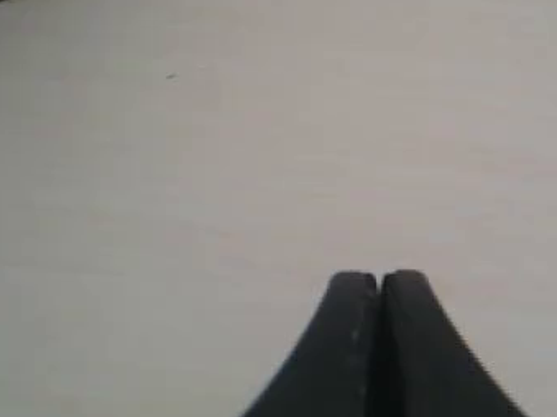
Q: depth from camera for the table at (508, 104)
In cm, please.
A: 44.7 centimeters
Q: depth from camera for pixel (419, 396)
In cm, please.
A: 8.5 centimeters
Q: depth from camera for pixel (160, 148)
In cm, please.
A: 38.8 centimeters
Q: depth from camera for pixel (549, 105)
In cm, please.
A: 45.3 centimeters
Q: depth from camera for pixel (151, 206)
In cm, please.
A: 36.0 centimeters
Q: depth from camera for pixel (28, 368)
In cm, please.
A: 29.9 centimeters
